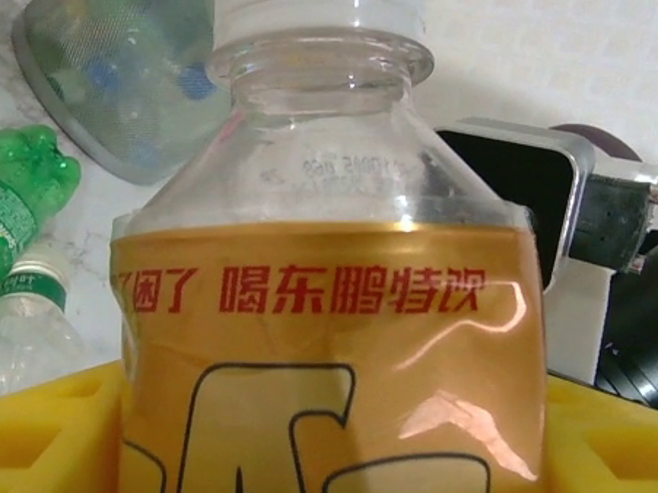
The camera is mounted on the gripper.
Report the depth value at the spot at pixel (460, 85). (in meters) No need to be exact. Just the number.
0.74
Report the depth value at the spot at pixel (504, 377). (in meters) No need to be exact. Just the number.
0.06
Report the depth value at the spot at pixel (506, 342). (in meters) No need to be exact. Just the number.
0.07
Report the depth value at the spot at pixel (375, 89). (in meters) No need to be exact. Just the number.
0.08
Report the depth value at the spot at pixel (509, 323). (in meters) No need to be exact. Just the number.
0.07
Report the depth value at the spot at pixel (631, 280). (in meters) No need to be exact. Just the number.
0.22
